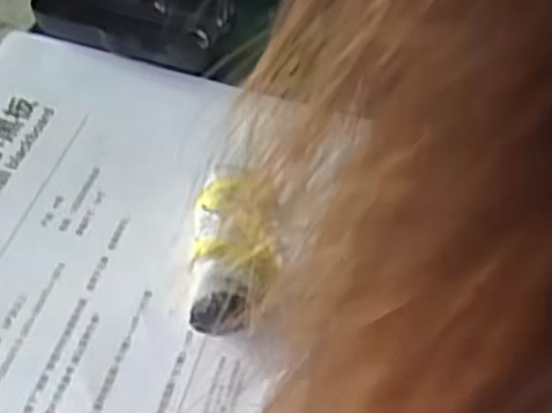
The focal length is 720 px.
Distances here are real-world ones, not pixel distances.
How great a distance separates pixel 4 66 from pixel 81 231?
122mm

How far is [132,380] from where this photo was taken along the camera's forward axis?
1.038ft

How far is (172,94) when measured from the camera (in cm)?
41.8

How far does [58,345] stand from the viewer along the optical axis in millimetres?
324

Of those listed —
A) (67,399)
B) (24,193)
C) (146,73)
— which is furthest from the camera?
(146,73)

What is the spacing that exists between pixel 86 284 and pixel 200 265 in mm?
58

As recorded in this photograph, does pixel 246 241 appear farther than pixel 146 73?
No

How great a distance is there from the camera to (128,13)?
1.468 ft

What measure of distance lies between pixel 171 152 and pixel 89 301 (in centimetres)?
9.3

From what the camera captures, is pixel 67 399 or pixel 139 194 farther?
pixel 139 194

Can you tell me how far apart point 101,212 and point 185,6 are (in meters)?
0.15

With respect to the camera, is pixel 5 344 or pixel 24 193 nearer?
pixel 5 344

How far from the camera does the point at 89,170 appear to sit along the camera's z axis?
1.245 ft

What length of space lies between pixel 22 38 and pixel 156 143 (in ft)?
0.38

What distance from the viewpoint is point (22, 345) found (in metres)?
0.32

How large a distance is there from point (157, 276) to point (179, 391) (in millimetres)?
58

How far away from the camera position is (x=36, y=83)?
0.41 m

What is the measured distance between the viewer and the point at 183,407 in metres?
0.31

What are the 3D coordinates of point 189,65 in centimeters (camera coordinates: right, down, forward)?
(-5.0, -8.2, 42.5)

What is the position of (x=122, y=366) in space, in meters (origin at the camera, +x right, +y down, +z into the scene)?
(-0.065, 0.068, 0.320)

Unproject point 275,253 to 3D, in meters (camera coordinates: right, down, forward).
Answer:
(0.000, 0.020, 0.320)

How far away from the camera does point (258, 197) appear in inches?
13.17

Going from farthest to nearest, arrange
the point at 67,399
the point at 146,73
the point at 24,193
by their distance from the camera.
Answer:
the point at 146,73
the point at 24,193
the point at 67,399
